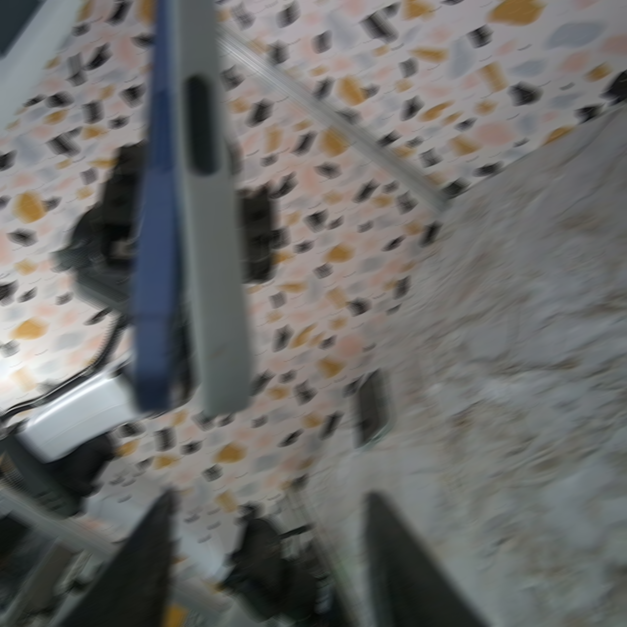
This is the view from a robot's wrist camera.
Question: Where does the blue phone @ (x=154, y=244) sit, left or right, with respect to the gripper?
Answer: Left.

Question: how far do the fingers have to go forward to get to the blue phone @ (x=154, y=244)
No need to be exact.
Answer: 6mm.

